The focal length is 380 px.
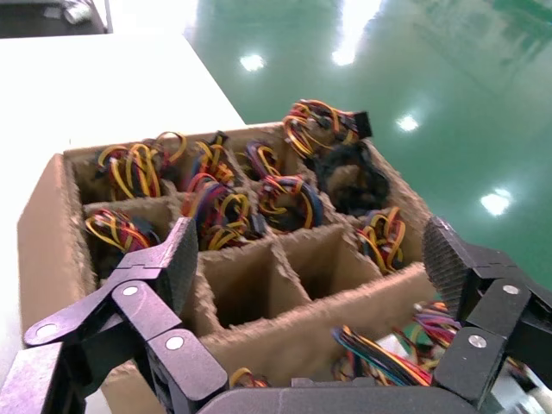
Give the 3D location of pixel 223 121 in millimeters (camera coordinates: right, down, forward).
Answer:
(-100, -165, 728)

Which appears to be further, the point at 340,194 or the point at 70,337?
the point at 340,194

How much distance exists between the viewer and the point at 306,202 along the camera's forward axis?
44.0cm

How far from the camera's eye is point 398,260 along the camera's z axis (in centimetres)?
44.6

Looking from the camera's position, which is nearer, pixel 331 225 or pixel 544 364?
pixel 544 364

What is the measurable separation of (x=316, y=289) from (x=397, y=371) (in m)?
0.236

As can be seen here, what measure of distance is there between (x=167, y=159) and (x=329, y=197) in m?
0.209

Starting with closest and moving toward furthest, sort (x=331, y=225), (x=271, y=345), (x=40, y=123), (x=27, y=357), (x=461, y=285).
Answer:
1. (x=27, y=357)
2. (x=461, y=285)
3. (x=271, y=345)
4. (x=331, y=225)
5. (x=40, y=123)

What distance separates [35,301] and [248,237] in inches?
8.60

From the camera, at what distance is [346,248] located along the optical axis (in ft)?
1.461

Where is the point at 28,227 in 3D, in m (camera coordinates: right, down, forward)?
(-0.267, 0.022, 0.409)

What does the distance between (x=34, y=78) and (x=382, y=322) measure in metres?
0.729

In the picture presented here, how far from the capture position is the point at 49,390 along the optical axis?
74 millimetres

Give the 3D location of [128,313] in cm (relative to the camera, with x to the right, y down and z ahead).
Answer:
(-3.6, 2.6, 9.3)

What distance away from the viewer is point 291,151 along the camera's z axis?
494mm

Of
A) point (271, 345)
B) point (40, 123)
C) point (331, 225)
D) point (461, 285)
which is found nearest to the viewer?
point (461, 285)

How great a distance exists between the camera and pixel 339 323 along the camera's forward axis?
0.372m

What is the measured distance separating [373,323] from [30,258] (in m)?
0.368

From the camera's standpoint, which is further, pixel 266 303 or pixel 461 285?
pixel 266 303

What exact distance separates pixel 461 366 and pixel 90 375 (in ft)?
0.289

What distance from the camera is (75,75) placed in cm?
72.7

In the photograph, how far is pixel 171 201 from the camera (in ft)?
1.329

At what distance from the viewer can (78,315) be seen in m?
0.095
